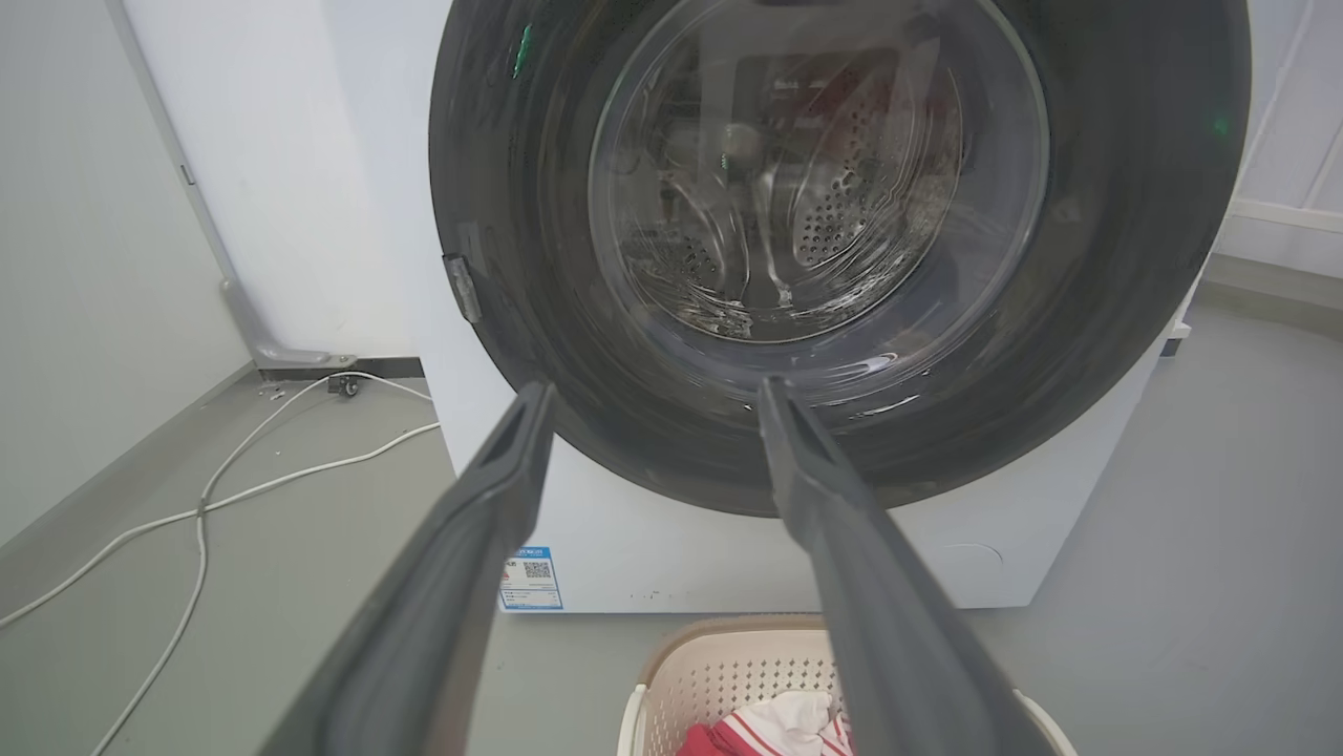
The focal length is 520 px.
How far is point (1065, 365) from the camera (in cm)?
35.2
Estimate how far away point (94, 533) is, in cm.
76.5
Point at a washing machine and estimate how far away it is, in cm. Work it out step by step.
Location: (869, 197)
Opposite edges: (407, 306), (1177, 306)
Size in pixels = 1177 - 407 = 770 px
Real size ~ 53.9 cm
Distance from the camera = focal length * real size / size in pixels = 520 * 53.9 / 770 = 36.4 cm
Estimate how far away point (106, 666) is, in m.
0.58
